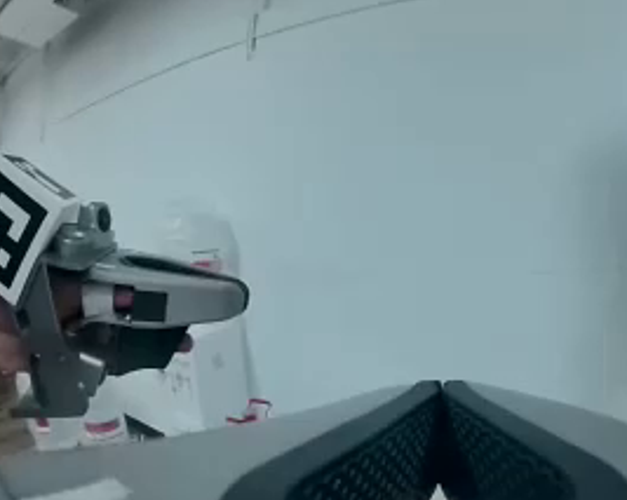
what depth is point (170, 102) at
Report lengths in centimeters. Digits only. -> 168.0
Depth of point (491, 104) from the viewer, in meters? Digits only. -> 0.916
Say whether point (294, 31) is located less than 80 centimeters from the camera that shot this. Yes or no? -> No
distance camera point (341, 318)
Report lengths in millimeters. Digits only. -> 1262
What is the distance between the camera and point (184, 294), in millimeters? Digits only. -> 243
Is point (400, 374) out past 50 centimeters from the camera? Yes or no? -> Yes
